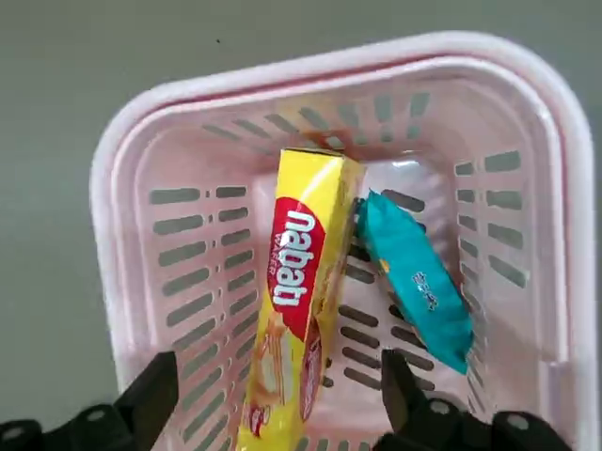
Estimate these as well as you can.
Which side of the frame, left or right, is free of the teal snack at column 398, row 244? Answer: Left
If air were blown at the basket at column 465, row 127 from the photo's middle outward, which way would the basket at column 465, row 127 be pushed, right or left? Answer: Right
